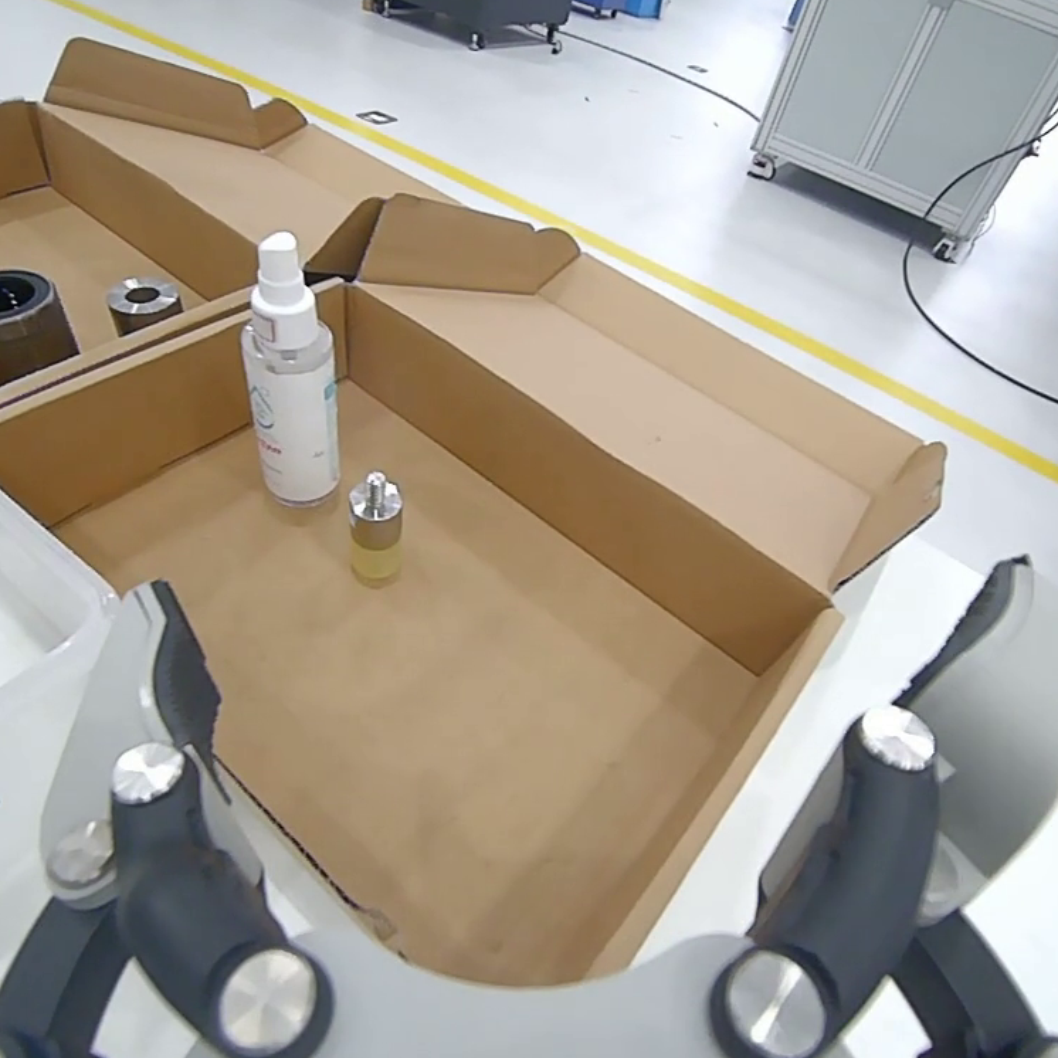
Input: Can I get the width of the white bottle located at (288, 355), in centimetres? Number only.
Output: 3.8
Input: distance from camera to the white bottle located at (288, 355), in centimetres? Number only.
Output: 29.9
